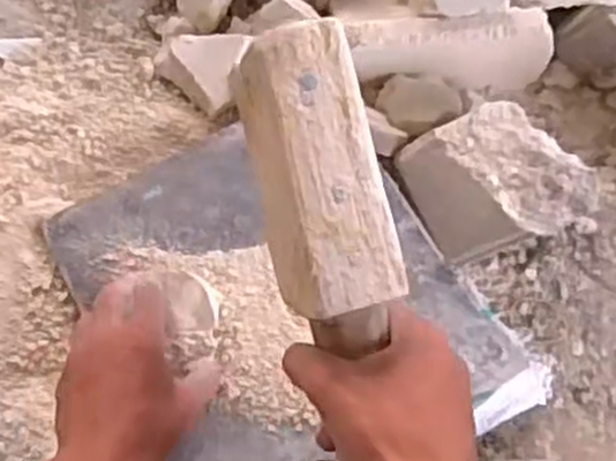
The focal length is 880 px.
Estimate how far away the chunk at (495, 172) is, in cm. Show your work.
Edge pixels: (440, 251), (594, 169)
Physical size ≈ 13.2 cm
Size in the image = √((594 - 440)² + (251 - 169)²) = 174 px
Distance from the camera = focal length × physical size / size in the image = 880 × 13.2 / 174 = 66.8 cm
